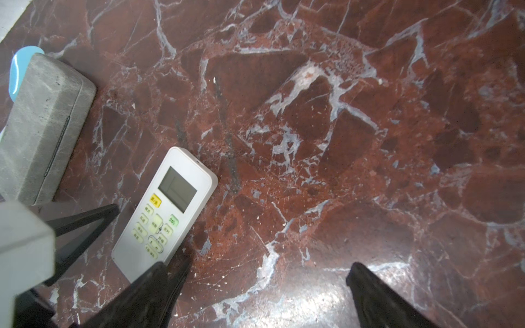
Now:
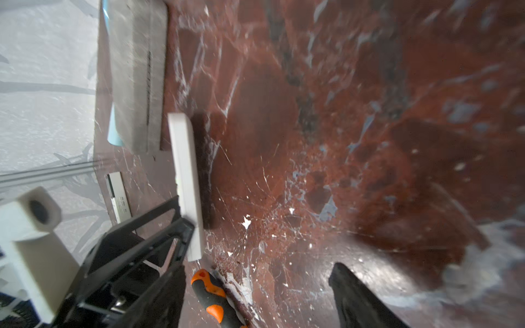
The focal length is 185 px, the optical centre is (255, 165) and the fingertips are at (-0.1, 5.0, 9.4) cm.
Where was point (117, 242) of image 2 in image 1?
out of view
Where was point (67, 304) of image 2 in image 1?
out of view
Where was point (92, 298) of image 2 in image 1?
out of view
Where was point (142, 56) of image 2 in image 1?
[59, 119]
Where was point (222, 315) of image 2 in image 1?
out of view
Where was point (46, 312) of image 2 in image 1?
out of view
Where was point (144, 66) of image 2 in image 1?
[59, 126]
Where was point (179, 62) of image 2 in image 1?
[99, 129]
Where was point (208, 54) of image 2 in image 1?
[130, 132]
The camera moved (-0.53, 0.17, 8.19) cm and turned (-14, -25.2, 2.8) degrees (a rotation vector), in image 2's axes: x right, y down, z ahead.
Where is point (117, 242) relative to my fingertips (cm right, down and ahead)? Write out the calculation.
Same point in image 1: out of view, so can't triangulate
Estimated depth ≈ 18.8 cm
Right of the camera ≈ -14.1 cm
Down from the camera ≈ 7.3 cm
Offset = (right, down, depth) − fingertips = (-14.1, 7.3, 18.8) − (-0.1, 5.0, 9.4) = (-14.0, 2.3, 9.4) cm
Would the fingertips close on that exact spot? no
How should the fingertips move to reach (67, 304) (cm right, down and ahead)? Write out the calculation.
Same point in image 1: out of view, so can't triangulate
Estimated depth ≈ 13.3 cm
Right of the camera ≈ -13.6 cm
Down from the camera ≈ 9.4 cm
Offset = (right, down, depth) − fingertips = (-13.6, 9.4, 13.3) − (-0.1, 5.0, 9.4) = (-13.5, 4.4, 3.9) cm
Would the fingertips close on that exact spot? no
